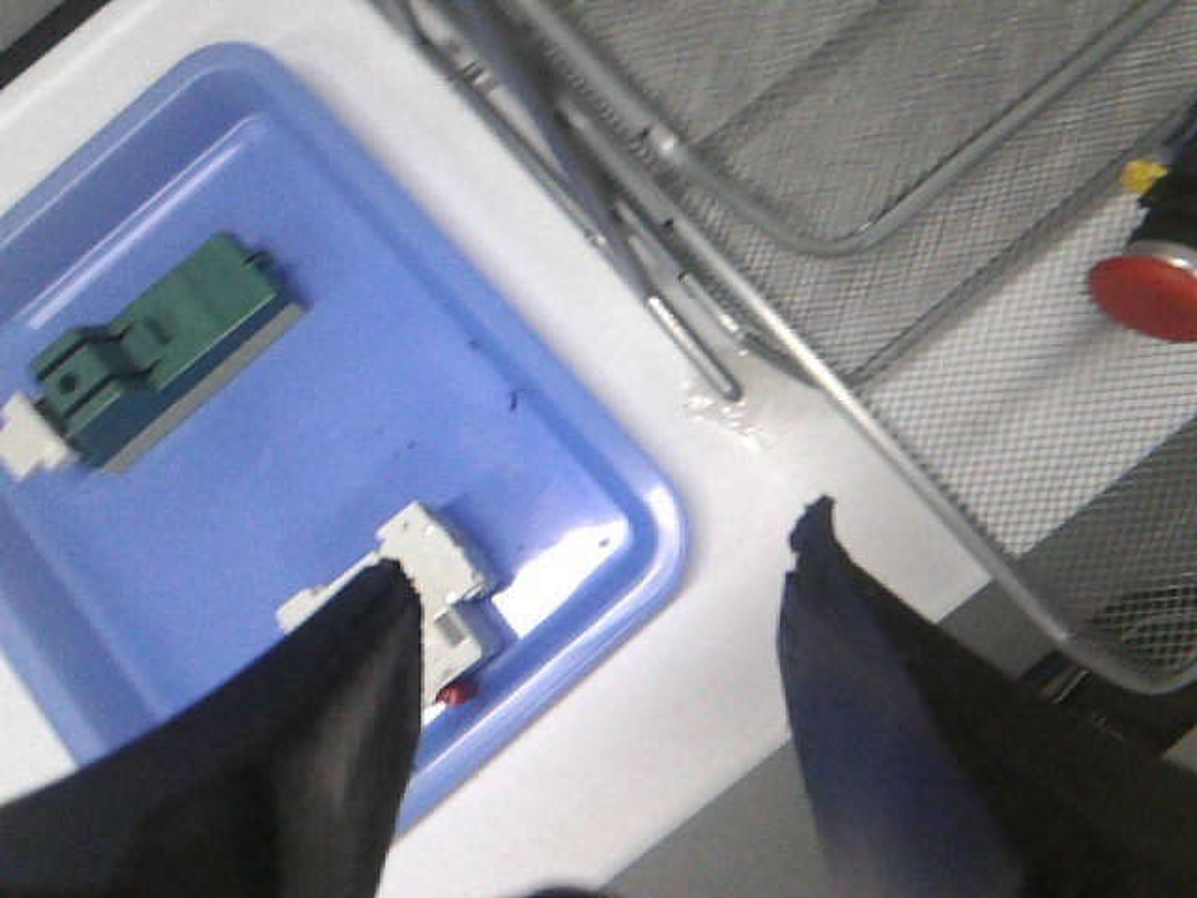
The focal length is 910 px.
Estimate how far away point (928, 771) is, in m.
0.080
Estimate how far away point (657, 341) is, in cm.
40.7
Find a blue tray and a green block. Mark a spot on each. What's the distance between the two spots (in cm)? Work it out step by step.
Blue tray: at (408, 391), depth ≈ 41.4 cm
Green block: at (126, 378), depth ≈ 39.0 cm
Gap across the image ≈ 11.4 cm
Depth gap = 41.4 − 39.0 = 2.4 cm
Straight-line distance = √(gap across the image² + depth gap²) = √(11.4² + 2.4²) = 11.6 cm
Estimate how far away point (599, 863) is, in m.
0.371
